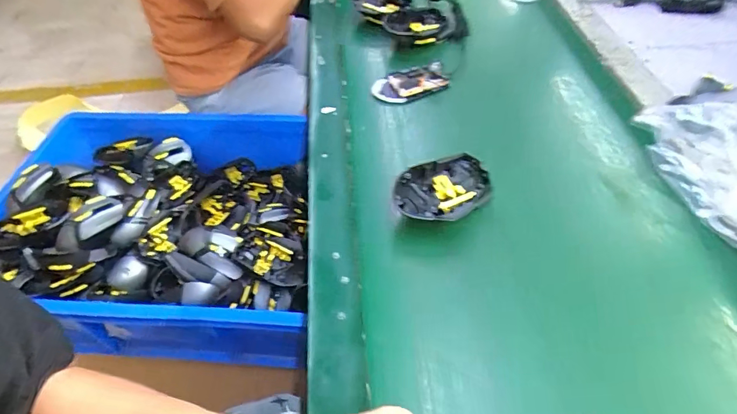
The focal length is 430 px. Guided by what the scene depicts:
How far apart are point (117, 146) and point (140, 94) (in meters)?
1.178

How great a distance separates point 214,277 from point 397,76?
1.337ft

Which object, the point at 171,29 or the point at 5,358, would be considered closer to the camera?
the point at 5,358

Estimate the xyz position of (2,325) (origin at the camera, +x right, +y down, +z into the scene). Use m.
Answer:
(-0.233, 0.075, 0.273)

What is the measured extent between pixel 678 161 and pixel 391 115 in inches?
13.44

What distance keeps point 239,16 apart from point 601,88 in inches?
24.15

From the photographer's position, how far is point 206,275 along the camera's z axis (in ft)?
2.130

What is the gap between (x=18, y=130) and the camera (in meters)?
1.756

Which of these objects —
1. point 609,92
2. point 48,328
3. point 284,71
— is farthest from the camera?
point 284,71

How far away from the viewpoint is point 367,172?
53.7cm

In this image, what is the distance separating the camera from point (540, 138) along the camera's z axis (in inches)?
23.17

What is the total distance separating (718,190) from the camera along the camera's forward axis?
45.2cm

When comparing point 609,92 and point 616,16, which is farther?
point 616,16

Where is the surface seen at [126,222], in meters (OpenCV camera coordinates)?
(-0.396, 0.025, 0.701)

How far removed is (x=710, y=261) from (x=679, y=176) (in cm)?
9.8

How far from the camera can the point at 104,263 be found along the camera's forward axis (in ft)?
2.236

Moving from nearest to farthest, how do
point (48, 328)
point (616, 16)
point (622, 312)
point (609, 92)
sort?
point (48, 328) → point (622, 312) → point (609, 92) → point (616, 16)

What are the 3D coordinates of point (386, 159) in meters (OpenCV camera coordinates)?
(0.023, -0.060, 0.543)

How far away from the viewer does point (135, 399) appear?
0.939 ft

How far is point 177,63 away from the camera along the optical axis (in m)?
0.917

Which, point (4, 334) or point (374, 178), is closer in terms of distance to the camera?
point (4, 334)

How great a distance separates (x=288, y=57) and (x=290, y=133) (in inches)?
11.58

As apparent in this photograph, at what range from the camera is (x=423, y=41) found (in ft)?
2.264
